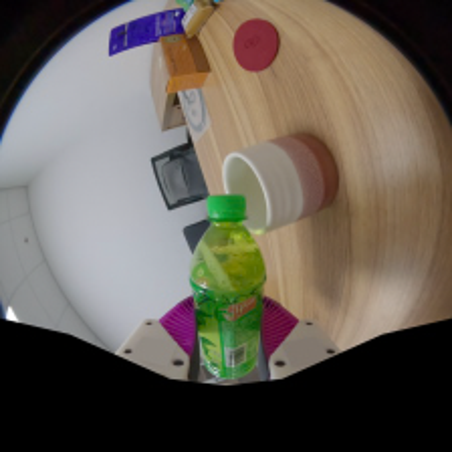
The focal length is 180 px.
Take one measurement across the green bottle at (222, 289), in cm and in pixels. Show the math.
Physical size ≈ 4.4 cm
Edges: (192, 290), (263, 288)
Apparent size = √((263 - 192)² + (290 - 288)²) = 71 px
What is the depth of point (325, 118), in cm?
11.3
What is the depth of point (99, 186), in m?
1.227
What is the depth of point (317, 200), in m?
0.133
